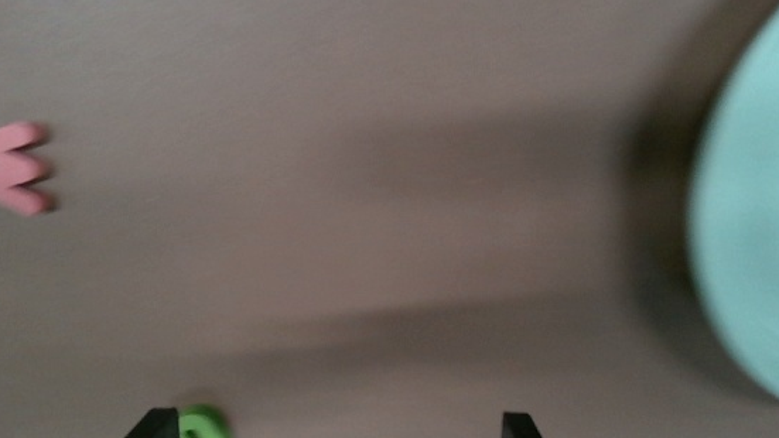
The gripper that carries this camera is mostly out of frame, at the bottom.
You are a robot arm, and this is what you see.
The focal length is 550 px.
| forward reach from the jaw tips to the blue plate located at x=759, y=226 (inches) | 2.0 |
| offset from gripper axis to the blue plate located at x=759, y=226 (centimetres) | right by 15.8, up by 5.4 |
